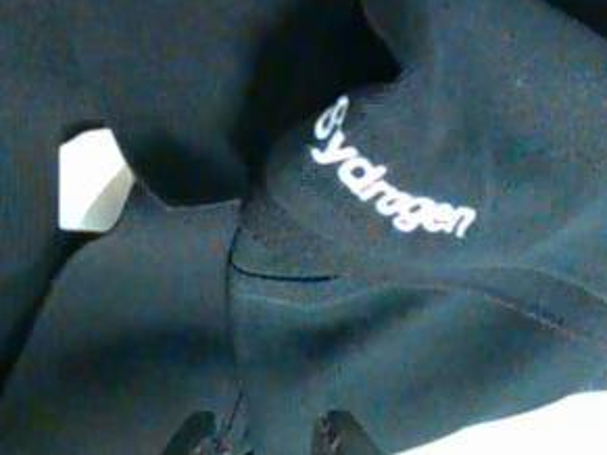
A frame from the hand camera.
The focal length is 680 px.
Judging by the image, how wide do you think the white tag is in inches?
0.7 in.

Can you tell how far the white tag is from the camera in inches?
6.6 in.

